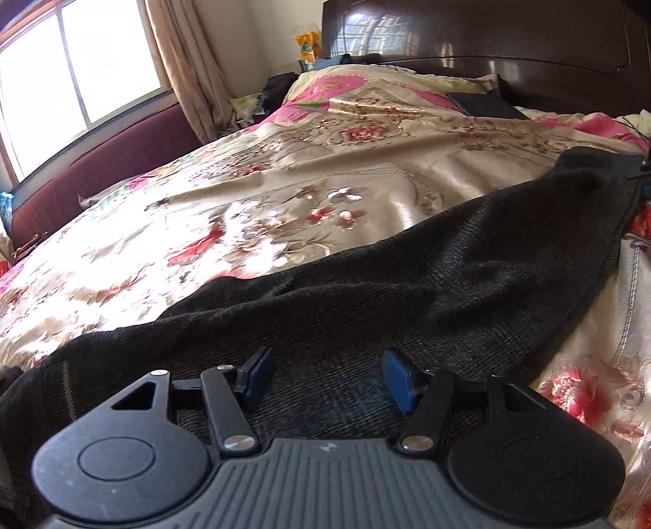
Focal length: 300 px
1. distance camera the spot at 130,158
The camera is 63.0 in from the spot at 130,158.
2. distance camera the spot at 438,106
The camera is 23.7 in from the spot at 438,106.
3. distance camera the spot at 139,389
The camera is 3.1 in from the spot at 139,389.
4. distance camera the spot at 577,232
The camera is 8.3 in from the spot at 577,232.
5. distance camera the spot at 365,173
The camera is 16.9 in from the spot at 365,173.
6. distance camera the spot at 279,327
The camera is 7.6 in from the spot at 279,327.
